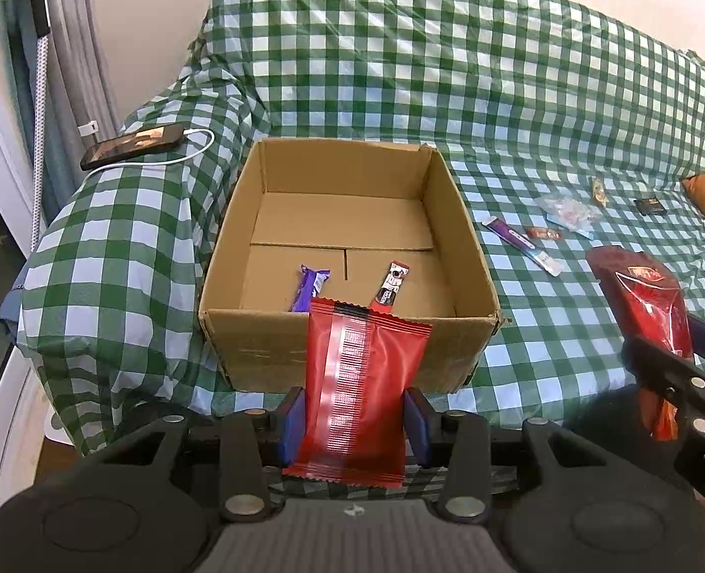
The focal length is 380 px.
The distance from the flat red snack packet near (362, 391) to the small brown bar near (543, 232) is 61.2 cm.
The charging phone near (133, 145) appears at a camera distance of 44.7 cm.
The small brown bar near (543, 232) is at a depth of 63.1 cm.
As for the dark square near (649, 204) and pixel (123, 397), the farther away is the dark square near (649, 204).
Comparing the flat red snack packet near (362, 391) with the purple-white stick near (520, 244), the object at greater depth is the purple-white stick.
In camera coordinates, the open cardboard box near (279, 345) has a depth of 34.3 cm.
